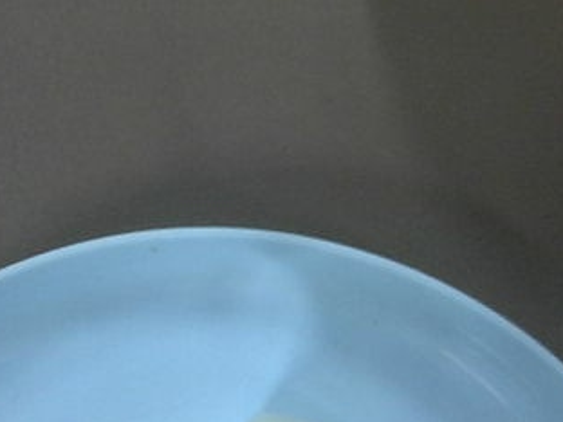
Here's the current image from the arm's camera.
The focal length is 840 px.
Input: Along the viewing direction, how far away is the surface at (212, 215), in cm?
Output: Roughly 17.0 cm from the viewpoint.
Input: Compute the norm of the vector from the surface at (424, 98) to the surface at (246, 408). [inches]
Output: About 2.8 in.
